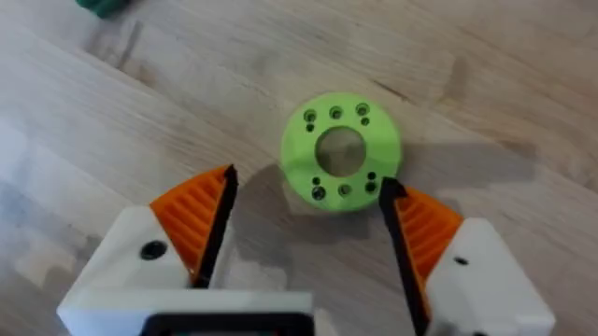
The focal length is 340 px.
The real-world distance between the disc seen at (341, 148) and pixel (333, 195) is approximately 1.5 inches.
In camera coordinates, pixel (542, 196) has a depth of 9.7 inches.
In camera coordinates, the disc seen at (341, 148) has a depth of 10.4 inches.
